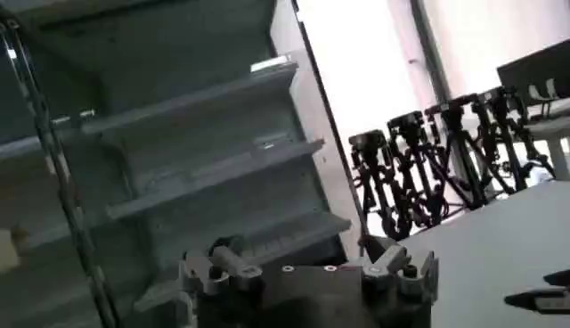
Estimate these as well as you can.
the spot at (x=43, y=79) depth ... 103 centimetres
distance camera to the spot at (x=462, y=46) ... 203 centimetres
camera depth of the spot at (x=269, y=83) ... 128 centimetres
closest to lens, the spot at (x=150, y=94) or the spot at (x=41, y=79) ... the spot at (x=41, y=79)
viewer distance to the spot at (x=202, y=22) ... 141 centimetres
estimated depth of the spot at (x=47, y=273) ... 137 centimetres
